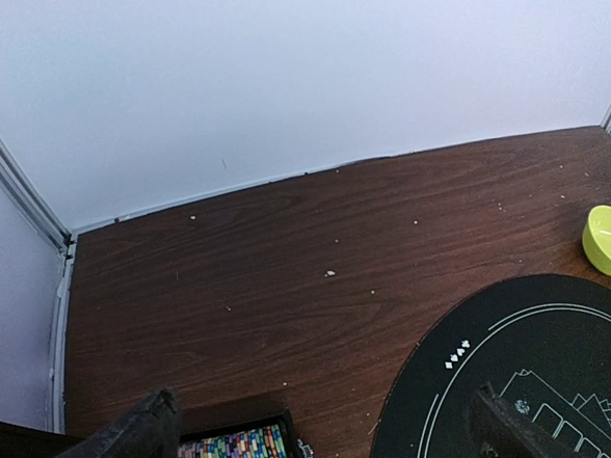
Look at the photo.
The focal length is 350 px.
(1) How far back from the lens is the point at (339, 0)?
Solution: 0.348m
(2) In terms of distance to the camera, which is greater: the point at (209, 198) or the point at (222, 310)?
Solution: The point at (209, 198)
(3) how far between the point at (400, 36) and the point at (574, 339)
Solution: 0.443m
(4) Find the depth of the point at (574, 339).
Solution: 0.324m
